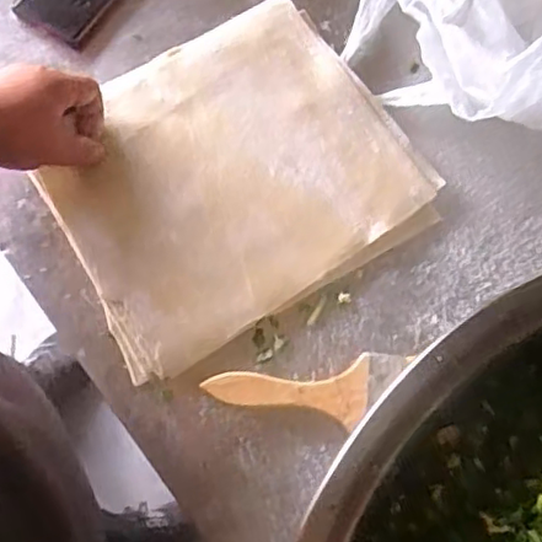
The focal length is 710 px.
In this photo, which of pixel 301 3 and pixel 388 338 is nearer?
pixel 388 338

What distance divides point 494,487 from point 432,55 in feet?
1.065

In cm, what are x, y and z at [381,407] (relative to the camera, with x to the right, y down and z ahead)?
(6.2, 7.5, 39.9)

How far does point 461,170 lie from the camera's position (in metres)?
0.594

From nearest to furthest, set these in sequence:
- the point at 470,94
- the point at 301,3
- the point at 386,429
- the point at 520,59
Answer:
the point at 386,429
the point at 520,59
the point at 470,94
the point at 301,3

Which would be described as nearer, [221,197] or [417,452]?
[417,452]

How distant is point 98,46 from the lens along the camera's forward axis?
0.635m

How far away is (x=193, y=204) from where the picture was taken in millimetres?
588

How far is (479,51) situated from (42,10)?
387 mm

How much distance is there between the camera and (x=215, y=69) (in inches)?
24.14

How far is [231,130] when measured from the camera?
1.970 feet

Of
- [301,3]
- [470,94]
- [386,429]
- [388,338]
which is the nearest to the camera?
[386,429]

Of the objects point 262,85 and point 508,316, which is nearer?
point 508,316

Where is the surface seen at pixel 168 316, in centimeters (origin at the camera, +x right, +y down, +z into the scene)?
(-8.0, 3.5, 57.0)

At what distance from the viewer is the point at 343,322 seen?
57.3cm

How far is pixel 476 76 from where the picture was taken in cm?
51.5

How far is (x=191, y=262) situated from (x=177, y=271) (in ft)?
0.041

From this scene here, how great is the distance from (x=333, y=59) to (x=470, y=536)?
0.398m

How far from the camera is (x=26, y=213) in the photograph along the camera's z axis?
60.1 centimetres

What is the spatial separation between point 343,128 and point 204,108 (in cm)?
12.2

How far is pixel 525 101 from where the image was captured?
482mm

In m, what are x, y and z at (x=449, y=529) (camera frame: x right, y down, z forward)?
(0.104, 0.150, 0.424)

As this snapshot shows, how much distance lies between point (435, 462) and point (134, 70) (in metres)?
0.406
